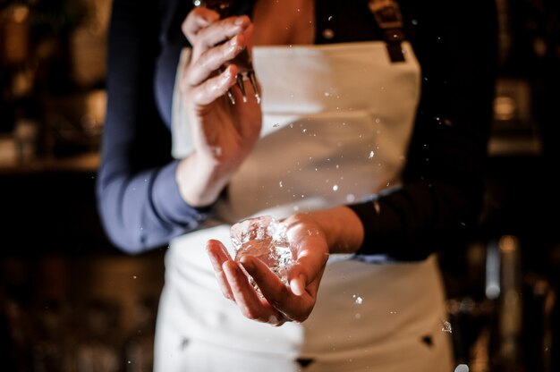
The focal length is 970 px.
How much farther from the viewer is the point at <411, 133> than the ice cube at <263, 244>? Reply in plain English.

I'd say 14.6 centimeters.

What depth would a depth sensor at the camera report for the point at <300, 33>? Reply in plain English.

Depth: 92.2 centimeters.

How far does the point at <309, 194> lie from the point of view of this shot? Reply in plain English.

I'd estimate 89.0 centimeters.

